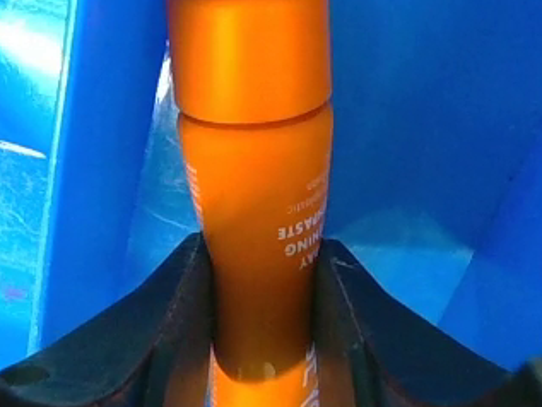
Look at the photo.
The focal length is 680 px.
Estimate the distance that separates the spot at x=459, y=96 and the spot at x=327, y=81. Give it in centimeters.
Best guess: 3.5 cm.
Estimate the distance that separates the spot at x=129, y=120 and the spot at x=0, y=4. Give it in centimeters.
Best guess: 3.9 cm.
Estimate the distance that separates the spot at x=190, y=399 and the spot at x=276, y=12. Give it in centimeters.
Best guess: 5.9 cm.
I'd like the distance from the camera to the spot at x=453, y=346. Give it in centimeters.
About 8.3 cm.
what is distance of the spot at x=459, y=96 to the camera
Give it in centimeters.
Maybe 13.8 cm.
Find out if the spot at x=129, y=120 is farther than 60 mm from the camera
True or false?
true
